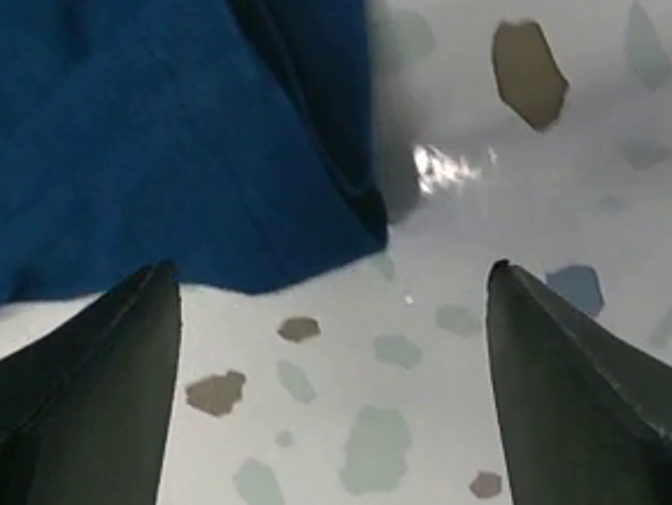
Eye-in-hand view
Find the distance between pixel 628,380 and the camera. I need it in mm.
It's 96 mm away.

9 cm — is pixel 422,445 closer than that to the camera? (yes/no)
No.

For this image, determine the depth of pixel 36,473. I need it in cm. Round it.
About 8 cm.

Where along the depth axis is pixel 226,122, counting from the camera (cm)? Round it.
18 cm from the camera.

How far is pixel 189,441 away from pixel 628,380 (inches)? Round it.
roughly 6 in

